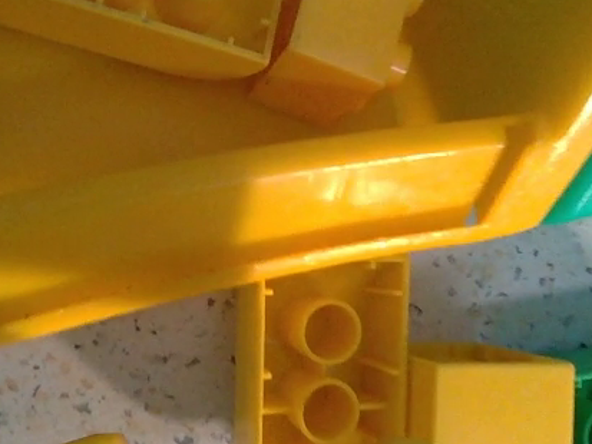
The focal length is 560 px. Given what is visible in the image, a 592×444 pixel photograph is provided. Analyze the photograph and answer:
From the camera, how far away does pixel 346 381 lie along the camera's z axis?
0.115 m

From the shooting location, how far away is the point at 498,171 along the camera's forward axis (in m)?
0.100

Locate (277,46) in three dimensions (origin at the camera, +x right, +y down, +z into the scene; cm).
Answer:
(-0.4, -3.3, 10.7)

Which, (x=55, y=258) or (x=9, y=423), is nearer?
(x=55, y=258)

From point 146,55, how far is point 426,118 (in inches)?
2.41

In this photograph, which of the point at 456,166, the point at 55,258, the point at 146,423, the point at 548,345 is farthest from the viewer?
the point at 548,345

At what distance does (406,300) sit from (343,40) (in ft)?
0.168

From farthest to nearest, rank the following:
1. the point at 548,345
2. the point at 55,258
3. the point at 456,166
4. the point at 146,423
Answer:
the point at 548,345, the point at 146,423, the point at 456,166, the point at 55,258

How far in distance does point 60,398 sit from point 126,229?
57mm

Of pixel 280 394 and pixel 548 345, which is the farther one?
pixel 548 345

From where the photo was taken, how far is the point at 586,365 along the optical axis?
13.6 centimetres

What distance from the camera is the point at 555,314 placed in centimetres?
15.4

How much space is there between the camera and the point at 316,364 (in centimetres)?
11.2

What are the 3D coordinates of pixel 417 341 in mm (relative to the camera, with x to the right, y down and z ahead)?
(30, 30, 140)

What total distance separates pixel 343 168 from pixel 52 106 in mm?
64

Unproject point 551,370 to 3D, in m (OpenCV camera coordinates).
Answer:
(0.051, 0.030, 0.114)

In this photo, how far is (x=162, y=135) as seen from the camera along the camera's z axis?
0.119 metres

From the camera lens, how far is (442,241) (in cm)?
10.6

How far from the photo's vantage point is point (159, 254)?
0.277 ft

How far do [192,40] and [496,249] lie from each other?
94mm

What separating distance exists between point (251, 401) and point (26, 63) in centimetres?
8.3

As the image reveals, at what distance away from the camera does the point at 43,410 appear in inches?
4.41
